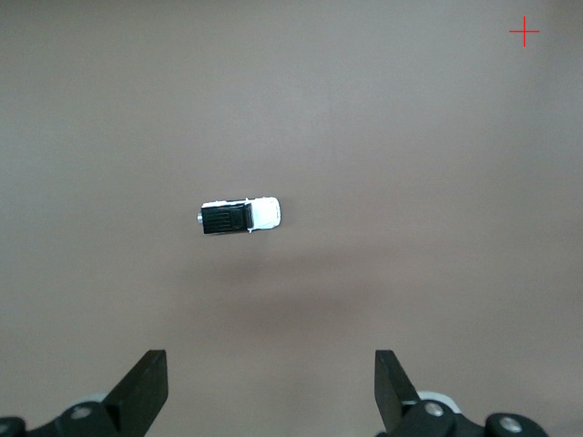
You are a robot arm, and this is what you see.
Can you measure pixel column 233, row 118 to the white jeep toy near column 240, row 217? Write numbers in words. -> Sixteen centimetres.
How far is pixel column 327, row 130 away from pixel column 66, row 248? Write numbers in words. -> Fifty centimetres.
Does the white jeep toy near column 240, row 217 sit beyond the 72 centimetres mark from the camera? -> Nope.
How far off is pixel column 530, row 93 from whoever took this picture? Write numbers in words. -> Fifty-seven centimetres.
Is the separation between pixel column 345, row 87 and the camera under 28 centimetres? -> Nope.
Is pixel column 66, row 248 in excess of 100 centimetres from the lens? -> Nope.
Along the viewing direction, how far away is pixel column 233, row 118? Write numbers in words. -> Fifty-eight centimetres.
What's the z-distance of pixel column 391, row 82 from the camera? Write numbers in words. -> Fifty-seven centimetres.
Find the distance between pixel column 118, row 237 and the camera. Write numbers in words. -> Sixty-one centimetres.
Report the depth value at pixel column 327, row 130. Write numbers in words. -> Fifty-eight centimetres.
